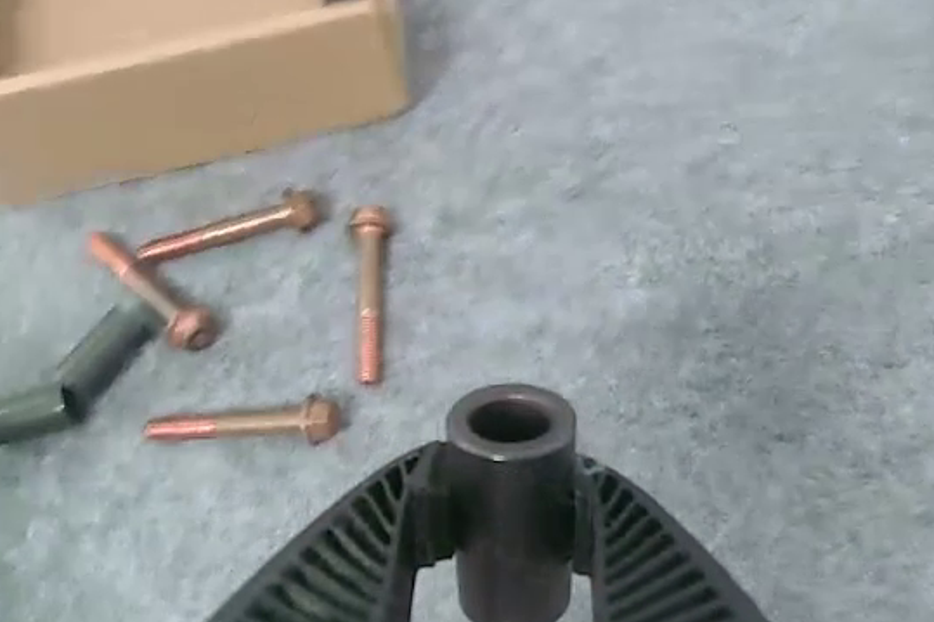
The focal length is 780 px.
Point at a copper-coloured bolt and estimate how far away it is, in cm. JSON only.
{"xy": [298, 212], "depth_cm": 32.6}
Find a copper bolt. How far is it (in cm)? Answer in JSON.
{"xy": [191, 324], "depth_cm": 30.9}
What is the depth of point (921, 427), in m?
0.312
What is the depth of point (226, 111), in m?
0.323
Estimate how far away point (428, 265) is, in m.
0.334
